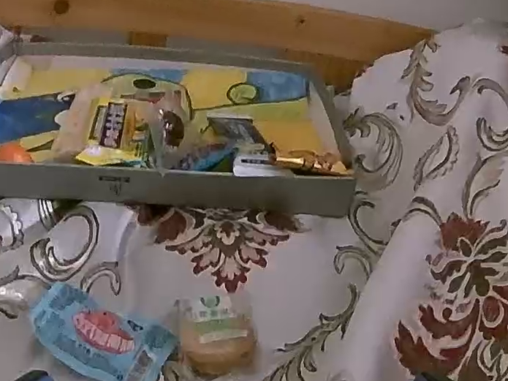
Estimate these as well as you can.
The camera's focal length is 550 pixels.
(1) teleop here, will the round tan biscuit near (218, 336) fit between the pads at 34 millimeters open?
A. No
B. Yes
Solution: A.
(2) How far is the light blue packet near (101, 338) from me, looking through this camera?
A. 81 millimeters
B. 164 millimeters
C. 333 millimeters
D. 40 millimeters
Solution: C.
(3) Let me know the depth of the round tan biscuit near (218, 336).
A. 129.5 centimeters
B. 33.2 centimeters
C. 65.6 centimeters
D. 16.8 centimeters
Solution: B.
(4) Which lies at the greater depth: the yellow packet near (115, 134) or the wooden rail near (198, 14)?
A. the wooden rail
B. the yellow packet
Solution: A.
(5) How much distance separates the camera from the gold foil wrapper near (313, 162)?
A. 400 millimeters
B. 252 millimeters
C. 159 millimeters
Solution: A.
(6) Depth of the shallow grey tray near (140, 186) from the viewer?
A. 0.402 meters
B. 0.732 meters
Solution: A.
